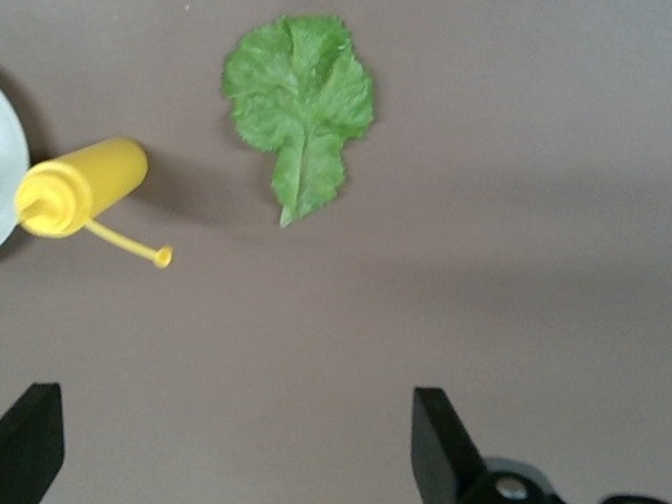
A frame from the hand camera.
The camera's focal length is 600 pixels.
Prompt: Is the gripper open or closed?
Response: It is open.

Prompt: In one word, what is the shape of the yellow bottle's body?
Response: Cylindrical

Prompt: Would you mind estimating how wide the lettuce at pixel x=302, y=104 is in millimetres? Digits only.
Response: 111

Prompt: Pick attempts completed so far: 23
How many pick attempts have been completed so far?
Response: 23 pick attempts have been completed so far.

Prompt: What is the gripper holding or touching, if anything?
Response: Nothing.

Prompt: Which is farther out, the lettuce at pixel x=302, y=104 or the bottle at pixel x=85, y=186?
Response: lettuce

